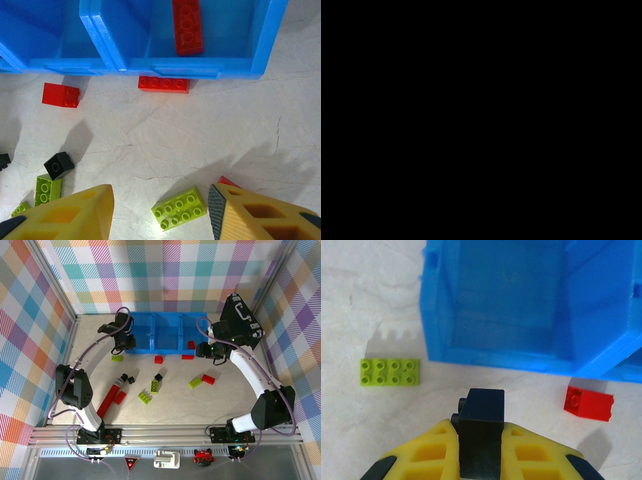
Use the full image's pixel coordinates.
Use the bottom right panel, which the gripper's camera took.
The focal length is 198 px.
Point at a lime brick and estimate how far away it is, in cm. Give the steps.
Pixel: (389, 371)
Edge pixels: (359, 372), (419, 372)
Size in pixels = 419 - 359 = 60 px
Actual size ≈ 6.5 cm
Depth = focal length × actual size / size in pixels = 198 × 6.5 / 60 = 21.4 cm
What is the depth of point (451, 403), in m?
0.24
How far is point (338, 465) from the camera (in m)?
0.23
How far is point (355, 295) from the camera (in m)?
0.23
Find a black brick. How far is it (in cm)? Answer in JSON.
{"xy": [483, 410], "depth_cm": 8.8}
